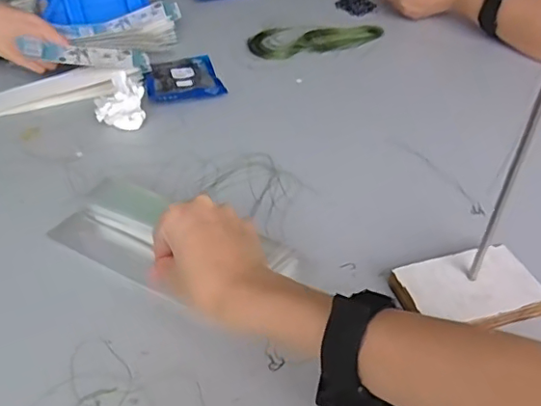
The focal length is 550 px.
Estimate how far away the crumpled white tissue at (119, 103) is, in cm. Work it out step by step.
Edge pixels: (121, 71), (121, 130)
Real size ≈ 7.0 cm
Size in pixels = 130 − 71 = 59 px
Distance = focal length × real size ÷ size in pixels = 550 × 7.0 ÷ 59 = 65.3 cm
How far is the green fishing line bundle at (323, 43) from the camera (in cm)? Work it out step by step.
Edge pixels: (246, 42), (380, 38)
Real size ≈ 19.8 cm
Size in pixels = √((380 − 246)² + (42 − 38)²) = 134 px
Distance = focal length × real size ÷ size in pixels = 550 × 19.8 ÷ 134 = 81.3 cm
